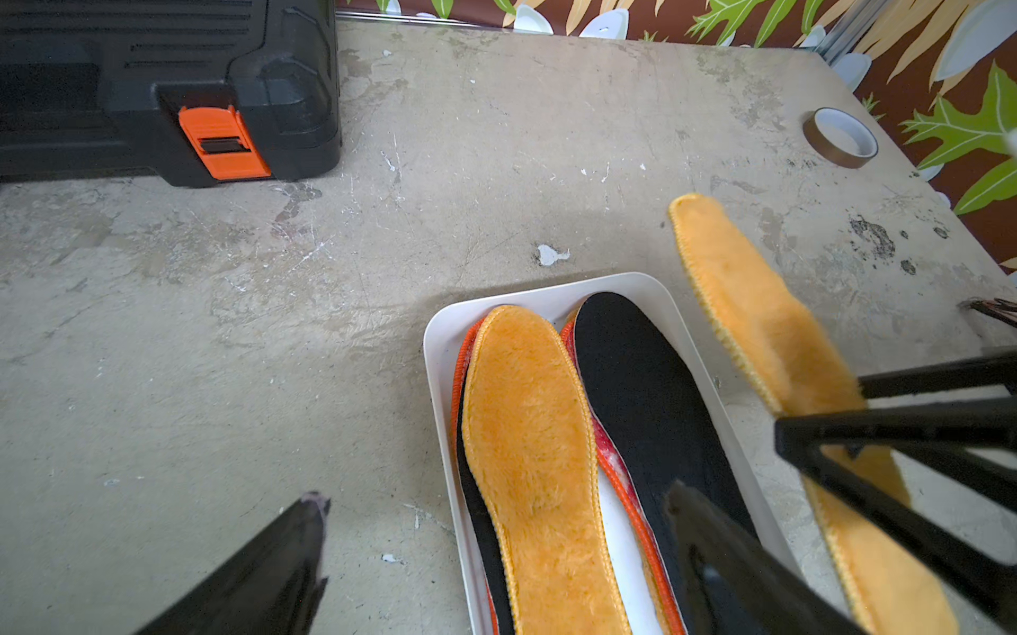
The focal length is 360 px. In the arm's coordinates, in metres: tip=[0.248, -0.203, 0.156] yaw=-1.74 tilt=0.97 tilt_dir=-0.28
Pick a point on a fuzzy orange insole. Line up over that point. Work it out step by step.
Fuzzy orange insole: at (527, 433)
Going straight down, the gripper lands at: (470, 515)
Error right in the image ≈ 0.032 m
Error up in the image ≈ 0.042 m
Image right, in the arm's axes = (cos(yaw), sin(yaw)) = (cos(-1.74), sin(-1.74)) = (-0.168, -0.986)
Image up, in the arm's axes = (-sin(yaw), cos(yaw)) = (0.986, -0.168)
Move = error right * image right + error up * image up = 0.032 * (-0.168, -0.986) + 0.042 * (0.986, -0.168) = (0.036, -0.039) m
Target = tip + move = (0.248, -0.203) + (0.036, -0.039) = (0.284, -0.242) m
Length of the move = sqrt(0.036^2 + (-0.039)^2) = 0.053 m
Lined up already (within 0.02 m)? 0.053 >= 0.02, so no
